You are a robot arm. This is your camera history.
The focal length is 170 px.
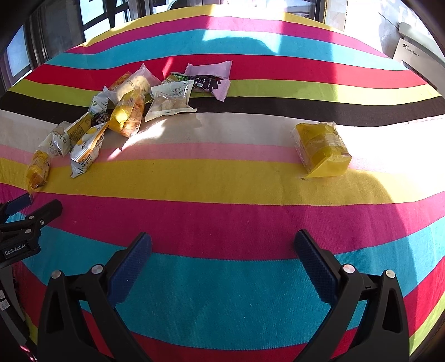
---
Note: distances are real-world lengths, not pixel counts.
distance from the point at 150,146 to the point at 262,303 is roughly 7.1 inches
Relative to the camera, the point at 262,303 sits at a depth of 3.5 inches.
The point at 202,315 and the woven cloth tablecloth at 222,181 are 4.1 inches apart.
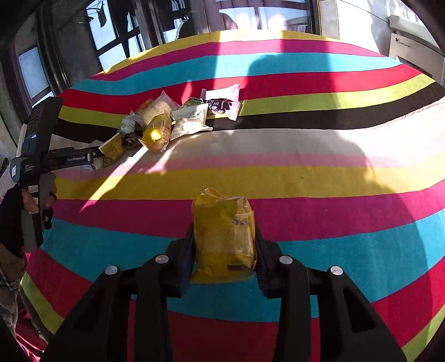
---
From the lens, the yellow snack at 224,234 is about 3.6 inches away.
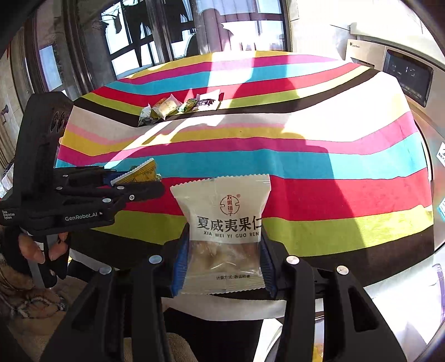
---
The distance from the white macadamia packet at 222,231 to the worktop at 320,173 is 7.4 inches.
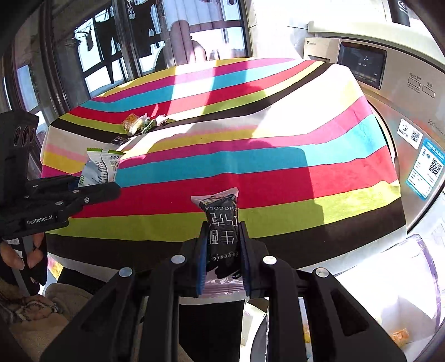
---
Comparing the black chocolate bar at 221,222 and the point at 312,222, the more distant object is the point at 312,222.
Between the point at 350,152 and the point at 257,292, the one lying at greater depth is the point at 350,152.
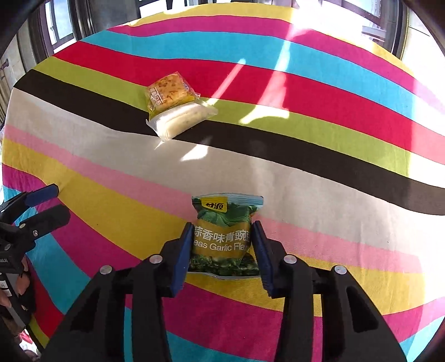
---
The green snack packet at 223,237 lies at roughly 4.1 inches from the camera.
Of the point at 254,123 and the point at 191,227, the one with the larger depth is the point at 254,123.
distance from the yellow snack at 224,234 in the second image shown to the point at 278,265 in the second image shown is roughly 1.3 inches
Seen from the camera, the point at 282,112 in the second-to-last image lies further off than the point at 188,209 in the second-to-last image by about 5.8 inches.
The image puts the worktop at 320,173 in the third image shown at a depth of 8.9 inches.
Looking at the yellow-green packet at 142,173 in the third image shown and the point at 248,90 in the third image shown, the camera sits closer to the yellow-green packet at 142,173 in the third image shown.
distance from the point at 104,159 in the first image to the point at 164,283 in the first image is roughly 6.1 inches
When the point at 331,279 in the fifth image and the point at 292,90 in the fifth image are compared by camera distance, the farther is the point at 292,90 in the fifth image.
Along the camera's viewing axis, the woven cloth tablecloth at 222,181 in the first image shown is 5.6 inches out.
